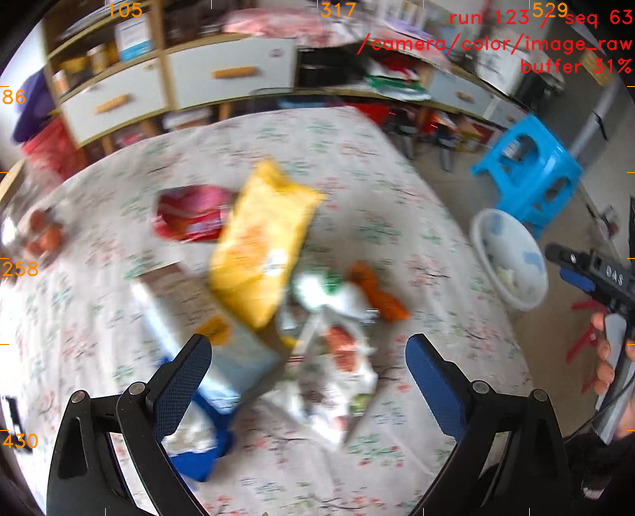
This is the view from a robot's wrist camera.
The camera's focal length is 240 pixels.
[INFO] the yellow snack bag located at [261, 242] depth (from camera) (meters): 0.18
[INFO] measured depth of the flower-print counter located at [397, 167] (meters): 0.32
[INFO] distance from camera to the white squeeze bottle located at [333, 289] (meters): 0.18
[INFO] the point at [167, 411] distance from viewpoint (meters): 0.06
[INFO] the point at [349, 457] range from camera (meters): 0.15
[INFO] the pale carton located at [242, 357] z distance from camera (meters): 0.15
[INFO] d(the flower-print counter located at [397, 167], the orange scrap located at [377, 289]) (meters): 0.21
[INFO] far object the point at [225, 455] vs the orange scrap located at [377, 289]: orange scrap located at [377, 289]
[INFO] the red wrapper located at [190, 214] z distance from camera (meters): 0.21
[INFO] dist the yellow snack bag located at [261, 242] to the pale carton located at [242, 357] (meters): 0.09
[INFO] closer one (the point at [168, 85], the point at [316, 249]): point at [316, 249]
